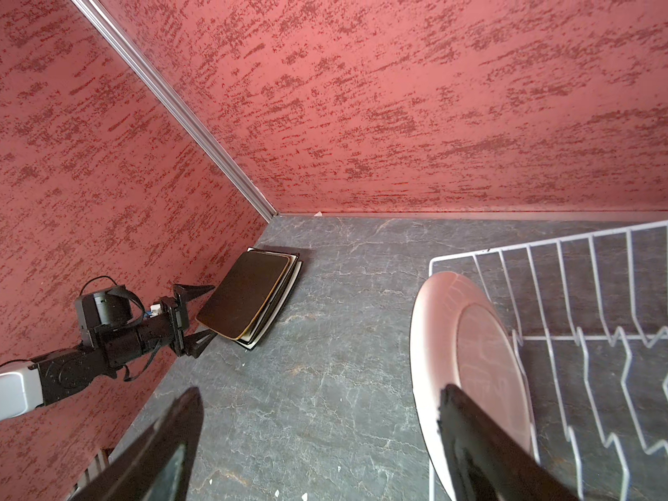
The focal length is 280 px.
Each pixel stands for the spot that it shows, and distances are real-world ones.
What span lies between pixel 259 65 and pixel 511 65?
0.392 metres

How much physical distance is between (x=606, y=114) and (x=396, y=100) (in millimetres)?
243

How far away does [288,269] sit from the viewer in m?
0.623

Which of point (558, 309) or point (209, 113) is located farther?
point (209, 113)

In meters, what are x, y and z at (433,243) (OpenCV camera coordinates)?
(0.180, -0.012, 0.526)

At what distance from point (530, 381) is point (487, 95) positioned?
0.329 m

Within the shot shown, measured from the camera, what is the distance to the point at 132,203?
2.180ft

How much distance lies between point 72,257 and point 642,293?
95.7 cm

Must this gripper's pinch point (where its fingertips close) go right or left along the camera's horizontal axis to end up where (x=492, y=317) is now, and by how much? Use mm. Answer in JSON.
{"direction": "right", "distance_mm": 162}

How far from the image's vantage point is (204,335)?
59.8 cm

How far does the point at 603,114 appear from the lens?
334 millimetres

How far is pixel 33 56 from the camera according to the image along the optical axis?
1.693 ft

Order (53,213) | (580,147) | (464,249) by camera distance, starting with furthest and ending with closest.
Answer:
(53,213) → (464,249) → (580,147)

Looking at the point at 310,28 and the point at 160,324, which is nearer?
the point at 310,28

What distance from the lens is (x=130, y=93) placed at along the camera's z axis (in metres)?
0.642

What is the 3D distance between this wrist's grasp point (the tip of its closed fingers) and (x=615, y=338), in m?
0.344

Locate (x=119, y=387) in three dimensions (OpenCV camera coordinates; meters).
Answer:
(-0.535, 0.319, 0.674)

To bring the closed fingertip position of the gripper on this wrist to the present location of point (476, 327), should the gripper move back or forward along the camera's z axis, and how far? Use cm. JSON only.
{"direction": "forward", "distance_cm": 16.8}

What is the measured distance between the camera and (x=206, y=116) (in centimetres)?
70.7

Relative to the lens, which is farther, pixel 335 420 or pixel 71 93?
pixel 71 93

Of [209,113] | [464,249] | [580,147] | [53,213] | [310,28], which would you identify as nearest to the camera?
[580,147]

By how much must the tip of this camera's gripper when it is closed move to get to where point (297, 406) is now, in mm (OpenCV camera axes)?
(-56, 193, 373)

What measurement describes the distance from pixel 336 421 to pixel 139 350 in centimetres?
35.1

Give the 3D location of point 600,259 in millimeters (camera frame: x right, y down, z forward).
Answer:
(337, 11, 379)

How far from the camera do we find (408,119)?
44.5 cm

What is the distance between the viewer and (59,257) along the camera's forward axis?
0.571 metres

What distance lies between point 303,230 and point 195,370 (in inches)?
16.47
